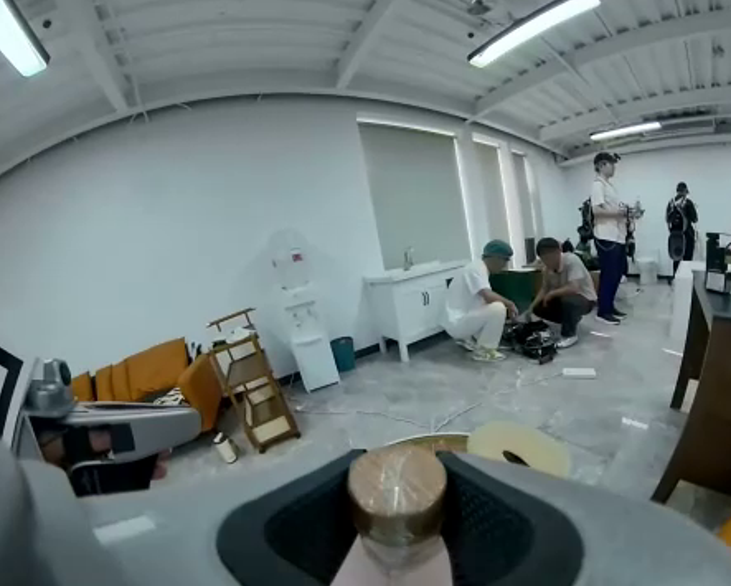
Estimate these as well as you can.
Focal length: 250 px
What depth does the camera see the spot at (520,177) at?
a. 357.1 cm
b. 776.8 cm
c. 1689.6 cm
a.

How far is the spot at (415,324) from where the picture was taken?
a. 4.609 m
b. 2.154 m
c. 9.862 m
b.

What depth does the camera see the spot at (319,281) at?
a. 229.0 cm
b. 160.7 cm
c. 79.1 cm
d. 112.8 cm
a.

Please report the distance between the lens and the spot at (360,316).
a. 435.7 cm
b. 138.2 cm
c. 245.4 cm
c.

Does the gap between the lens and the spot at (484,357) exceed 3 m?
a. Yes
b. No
b.

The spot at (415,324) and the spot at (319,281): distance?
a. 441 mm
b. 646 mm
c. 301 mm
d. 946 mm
d.

